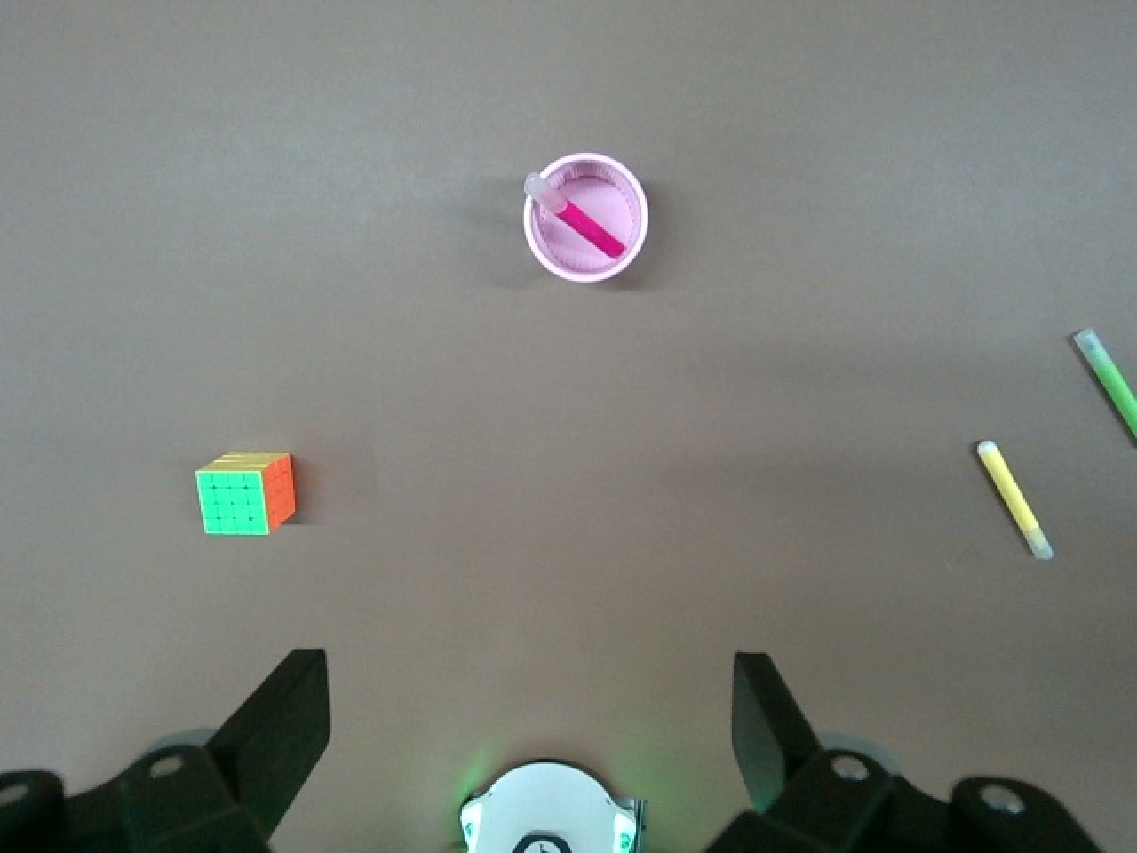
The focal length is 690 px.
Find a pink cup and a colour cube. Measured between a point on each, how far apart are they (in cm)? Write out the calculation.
Pink cup: at (594, 182), depth ≈ 54.5 cm
Colour cube: at (246, 493), depth ≈ 59.5 cm
Offset in the image plane ≈ 39.2 cm
Depth offset = 59.5 - 54.5 = 5.0 cm
Distance = sqrt(offset in the image plane^2 + depth offset^2) = sqrt(39.2^2 + 5.0^2) = 39.5 cm
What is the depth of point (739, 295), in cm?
59.0
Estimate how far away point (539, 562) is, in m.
0.66
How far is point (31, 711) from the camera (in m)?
0.73
